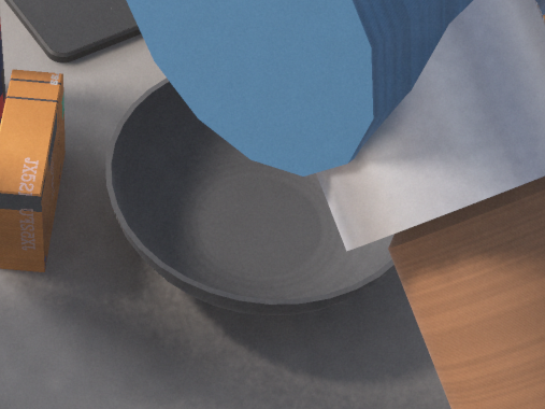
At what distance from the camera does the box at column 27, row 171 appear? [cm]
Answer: 69.1
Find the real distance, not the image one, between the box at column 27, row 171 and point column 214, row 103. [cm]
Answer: 37.0
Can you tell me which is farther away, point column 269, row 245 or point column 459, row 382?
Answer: point column 269, row 245
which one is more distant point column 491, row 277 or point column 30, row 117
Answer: point column 30, row 117
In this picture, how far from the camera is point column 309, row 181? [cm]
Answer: 78.6
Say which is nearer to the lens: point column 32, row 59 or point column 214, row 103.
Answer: point column 214, row 103
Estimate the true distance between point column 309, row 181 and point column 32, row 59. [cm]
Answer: 19.0
